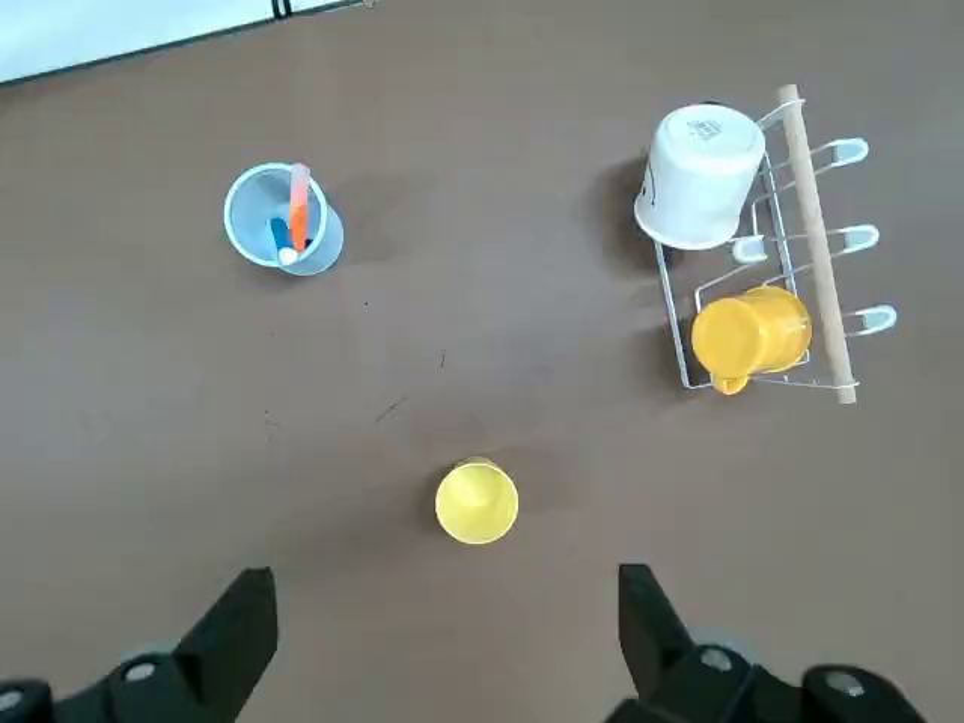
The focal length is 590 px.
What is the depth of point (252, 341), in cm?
60.9
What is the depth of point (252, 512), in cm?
61.6
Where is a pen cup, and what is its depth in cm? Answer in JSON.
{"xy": [280, 210], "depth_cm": 56.6}
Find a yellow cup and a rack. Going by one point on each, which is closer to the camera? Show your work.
Yellow cup: at (475, 503), depth ≈ 60.9 cm
Rack: at (824, 256), depth ≈ 44.3 cm
Comparison: 44.3 < 60.9
Closer to the camera: rack
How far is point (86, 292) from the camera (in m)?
0.604
